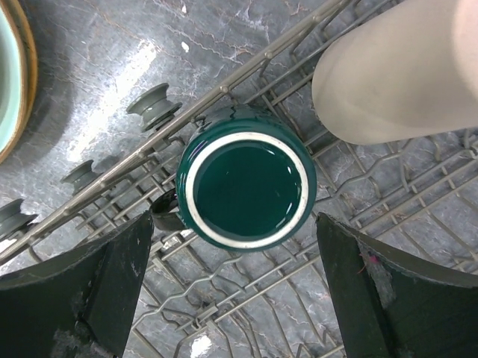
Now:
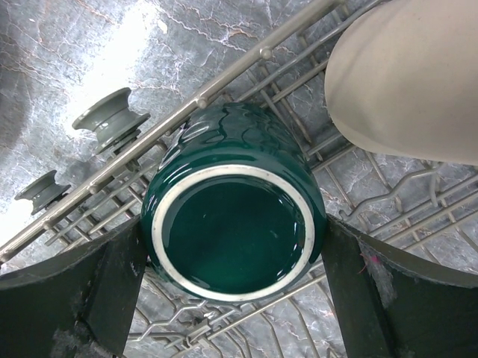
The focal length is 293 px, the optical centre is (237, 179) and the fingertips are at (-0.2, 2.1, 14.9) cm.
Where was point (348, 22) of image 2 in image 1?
[328, 43]
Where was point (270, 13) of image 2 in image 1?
[268, 37]
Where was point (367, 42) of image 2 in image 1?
[339, 53]
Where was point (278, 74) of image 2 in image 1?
[275, 83]
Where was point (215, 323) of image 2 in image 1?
[221, 305]
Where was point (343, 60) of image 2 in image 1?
[326, 68]
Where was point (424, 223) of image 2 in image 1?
[399, 207]
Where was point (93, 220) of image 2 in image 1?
[118, 208]
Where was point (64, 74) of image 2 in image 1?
[104, 83]
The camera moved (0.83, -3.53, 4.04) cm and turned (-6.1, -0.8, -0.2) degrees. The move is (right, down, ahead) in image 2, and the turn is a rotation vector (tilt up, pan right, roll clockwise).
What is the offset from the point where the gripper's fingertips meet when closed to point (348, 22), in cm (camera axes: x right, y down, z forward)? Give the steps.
In image 1: (328, 43)
Lens distortion: small
Without the rotation = (328, 43) rotated by (6.1, 0.8, 0.2) degrees = (339, 3)
Disparity in y = 3 - 22 = -19 px
Pixels from centre = 3 - 179 = -176 px
Depth = (focal length · move down - pixels from centre · move ahead) / disparity = (293 · (-3.53) - (-176) · 4.04) / (-19) = (-1034.29 - (-711.04)) / (-19) = -323.25 / (-19) = 17.0 cm
Right of the camera ≈ 6.5 cm
Down from the camera ≈ -9.3 cm
From the fingertips = (right, down, depth) - fingertips = (6.5, -9.3, 17.0) - (-0.2, 2.1, 14.9) = (6.7, -11.4, 2.1) cm
Between the fingers? no
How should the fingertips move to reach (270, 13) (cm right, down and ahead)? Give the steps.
In image 1: (268, 37)
Lens distortion: small
Without the rotation = (268, 37) rotated by (6.1, 0.8, 0.2) degrees = (275, -4)
Disparity in y = -4 - 13 = -17 px
Pixels from centre = -4 - 179 = -183 px
Depth = (focal length · move down - pixels from centre · move ahead) / disparity = (293 · (-3.53) - (-183) · 4.04) / (-17) = (-1034.29 - (-739.32)) / (-17) = -294.97 / (-17) = 17.4 cm
Right of the camera = (x - centre x) · depth / focal length = (270 - 237) · 17.4 / 293 = 2.0 cm
Down from the camera = (y - centre y) · depth / focal length = (13 - 179) · 17.4 / 293 = -9.9 cm
From the fingertips = (right, down, depth) - fingertips = (2.0, -9.9, 17.4) - (-0.2, 2.1, 14.9) = (2.2, -12.0, 2.5) cm
Between the fingers? no
